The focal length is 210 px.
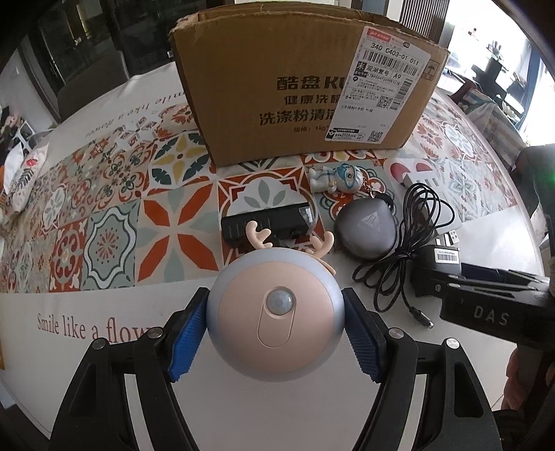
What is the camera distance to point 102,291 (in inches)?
6.46

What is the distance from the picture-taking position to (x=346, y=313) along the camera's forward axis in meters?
0.100

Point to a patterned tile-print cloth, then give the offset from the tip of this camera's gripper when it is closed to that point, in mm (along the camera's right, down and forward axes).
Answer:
[114, 208], offset (-194, -68, 73)

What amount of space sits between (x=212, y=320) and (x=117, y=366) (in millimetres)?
52

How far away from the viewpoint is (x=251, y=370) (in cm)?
8.6

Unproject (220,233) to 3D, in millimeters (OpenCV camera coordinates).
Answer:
(-49, -2, 186)

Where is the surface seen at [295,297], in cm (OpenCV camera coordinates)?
(0.9, 2.7, 9.0)

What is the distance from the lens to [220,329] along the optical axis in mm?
90

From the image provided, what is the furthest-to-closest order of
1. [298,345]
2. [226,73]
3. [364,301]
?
1. [364,301]
2. [226,73]
3. [298,345]

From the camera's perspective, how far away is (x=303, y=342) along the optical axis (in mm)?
85

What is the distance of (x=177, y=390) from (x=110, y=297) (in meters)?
0.112

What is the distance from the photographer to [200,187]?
0.207 m

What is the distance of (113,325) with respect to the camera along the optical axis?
0.495 feet

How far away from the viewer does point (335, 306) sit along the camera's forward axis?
0.094 metres

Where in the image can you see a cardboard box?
(305,83)

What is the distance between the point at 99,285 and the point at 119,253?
45 mm

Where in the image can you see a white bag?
(21,173)

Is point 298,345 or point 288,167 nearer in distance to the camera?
point 298,345

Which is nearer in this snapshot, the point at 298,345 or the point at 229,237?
the point at 298,345

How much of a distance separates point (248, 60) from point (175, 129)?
193 mm
